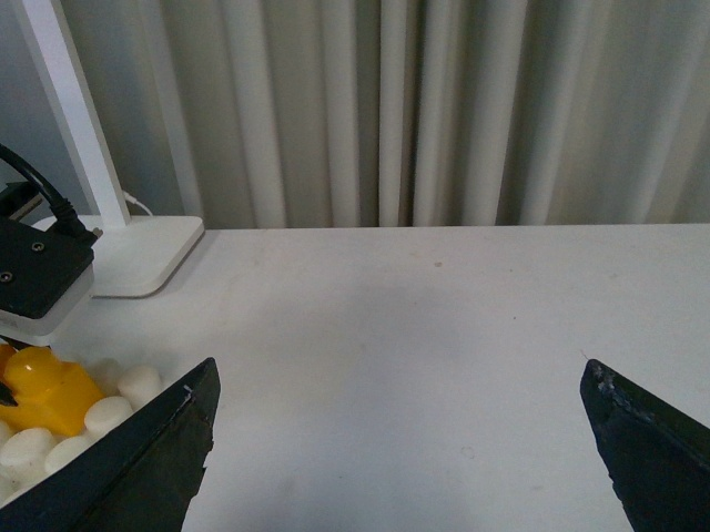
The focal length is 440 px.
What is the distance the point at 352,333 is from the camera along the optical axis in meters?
0.393

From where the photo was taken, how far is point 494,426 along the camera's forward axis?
0.303 meters

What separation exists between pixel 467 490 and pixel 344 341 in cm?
16.0

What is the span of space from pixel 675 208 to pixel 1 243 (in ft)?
2.451

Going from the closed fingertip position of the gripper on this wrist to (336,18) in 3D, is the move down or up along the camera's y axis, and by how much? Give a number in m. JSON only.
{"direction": "up", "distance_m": 0.298}

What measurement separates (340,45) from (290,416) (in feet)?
1.306

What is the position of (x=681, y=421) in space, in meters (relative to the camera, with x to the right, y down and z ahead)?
(0.057, 0.026, 0.077)

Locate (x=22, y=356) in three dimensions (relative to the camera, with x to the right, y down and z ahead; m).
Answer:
(-0.196, 0.050, 0.258)

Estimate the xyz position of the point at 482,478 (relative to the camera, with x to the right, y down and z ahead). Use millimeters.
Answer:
(78, 127, 269)

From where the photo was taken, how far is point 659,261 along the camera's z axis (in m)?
0.497

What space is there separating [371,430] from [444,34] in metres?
0.409

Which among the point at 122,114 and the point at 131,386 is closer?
the point at 131,386

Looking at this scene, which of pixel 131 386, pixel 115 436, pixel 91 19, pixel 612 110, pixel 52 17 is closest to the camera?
pixel 115 436

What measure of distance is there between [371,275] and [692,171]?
47.3 centimetres

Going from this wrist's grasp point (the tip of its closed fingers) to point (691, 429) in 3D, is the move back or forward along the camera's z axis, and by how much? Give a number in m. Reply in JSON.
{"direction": "back", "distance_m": 0.026}

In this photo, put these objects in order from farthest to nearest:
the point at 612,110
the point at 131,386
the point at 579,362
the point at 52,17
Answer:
the point at 612,110 > the point at 52,17 > the point at 579,362 > the point at 131,386

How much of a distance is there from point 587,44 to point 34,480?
62.8cm

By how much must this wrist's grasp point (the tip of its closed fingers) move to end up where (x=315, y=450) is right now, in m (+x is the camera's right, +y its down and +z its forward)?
(-0.034, 0.095, 0.188)

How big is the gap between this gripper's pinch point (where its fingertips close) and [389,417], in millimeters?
226

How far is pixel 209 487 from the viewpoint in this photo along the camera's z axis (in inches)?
10.48

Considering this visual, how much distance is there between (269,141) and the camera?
553 mm

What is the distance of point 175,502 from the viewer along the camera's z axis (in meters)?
0.080

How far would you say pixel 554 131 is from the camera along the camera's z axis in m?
0.531

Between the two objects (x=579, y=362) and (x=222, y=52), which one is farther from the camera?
(x=222, y=52)

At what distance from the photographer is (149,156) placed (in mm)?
588

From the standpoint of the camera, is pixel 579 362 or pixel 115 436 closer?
pixel 115 436

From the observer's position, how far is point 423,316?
0.413 meters
